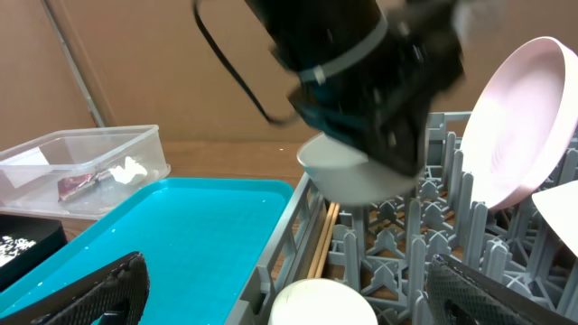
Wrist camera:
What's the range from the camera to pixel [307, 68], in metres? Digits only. 0.159
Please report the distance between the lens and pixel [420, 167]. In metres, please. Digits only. 0.212
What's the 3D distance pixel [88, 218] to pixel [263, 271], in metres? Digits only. 0.434
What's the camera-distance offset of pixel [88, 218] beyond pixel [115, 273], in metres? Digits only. 0.425
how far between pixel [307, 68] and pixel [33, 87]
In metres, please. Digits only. 0.874
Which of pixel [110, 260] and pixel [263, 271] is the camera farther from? pixel [110, 260]
